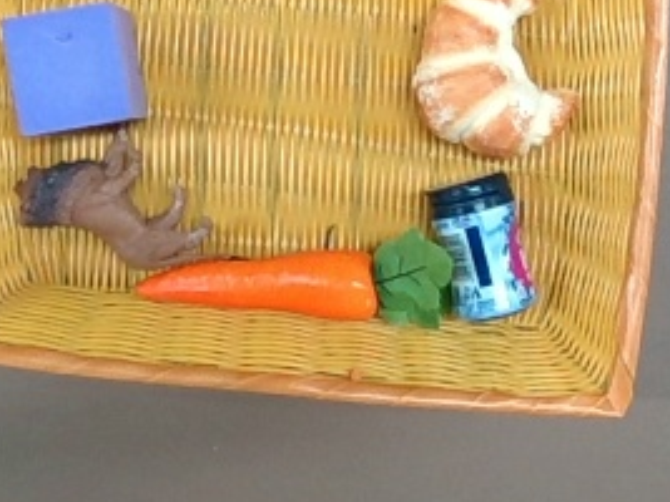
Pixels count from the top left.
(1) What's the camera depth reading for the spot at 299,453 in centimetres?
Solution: ~58.9 centimetres
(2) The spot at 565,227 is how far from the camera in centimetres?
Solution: ~56.2 centimetres
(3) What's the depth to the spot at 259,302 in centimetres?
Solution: ~56.1 centimetres
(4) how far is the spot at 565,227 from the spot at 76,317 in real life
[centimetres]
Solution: ~28.6 centimetres
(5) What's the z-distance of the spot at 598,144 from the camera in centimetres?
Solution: ~53.8 centimetres
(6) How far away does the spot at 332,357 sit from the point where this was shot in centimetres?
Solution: ~54.3 centimetres
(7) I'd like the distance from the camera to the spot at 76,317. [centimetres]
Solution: ~55.7 centimetres
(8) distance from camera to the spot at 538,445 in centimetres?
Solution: ~58.6 centimetres
